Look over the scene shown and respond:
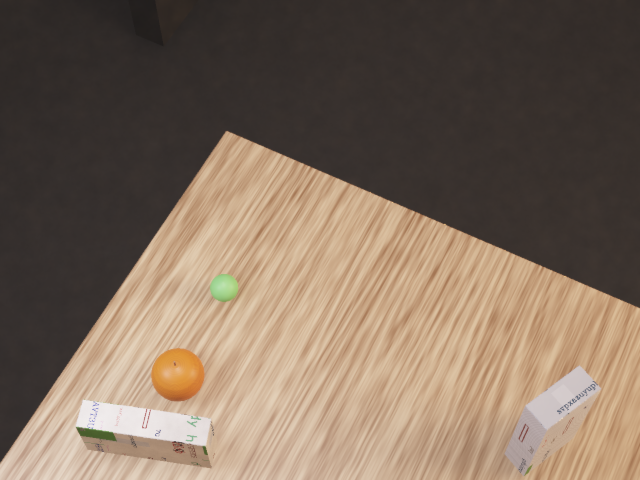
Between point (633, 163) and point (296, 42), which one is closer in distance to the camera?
point (633, 163)

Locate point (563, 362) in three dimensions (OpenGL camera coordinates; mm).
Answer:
(337, -169, -1538)

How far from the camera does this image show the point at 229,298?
61.53 inches

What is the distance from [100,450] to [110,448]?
0.072 ft

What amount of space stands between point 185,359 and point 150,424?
0.108 m

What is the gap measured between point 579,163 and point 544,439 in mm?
1527

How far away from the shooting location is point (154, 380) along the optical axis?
4.835ft

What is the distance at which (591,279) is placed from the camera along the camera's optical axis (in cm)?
259.9

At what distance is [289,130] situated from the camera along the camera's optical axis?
281.1 centimetres

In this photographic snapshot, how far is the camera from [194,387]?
4.832 feet

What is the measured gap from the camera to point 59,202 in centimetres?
270.5

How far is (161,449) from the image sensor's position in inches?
56.13

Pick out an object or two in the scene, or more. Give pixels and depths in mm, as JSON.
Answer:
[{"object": "box", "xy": [147, 433], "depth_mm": 1396}]

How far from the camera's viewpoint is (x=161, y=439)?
1392 mm

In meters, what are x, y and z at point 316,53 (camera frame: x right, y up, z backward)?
(-0.009, 0.492, -2.934)

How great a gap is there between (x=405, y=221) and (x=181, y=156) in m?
1.229

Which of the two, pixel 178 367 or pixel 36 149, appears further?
pixel 36 149

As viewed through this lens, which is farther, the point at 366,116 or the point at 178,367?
the point at 366,116
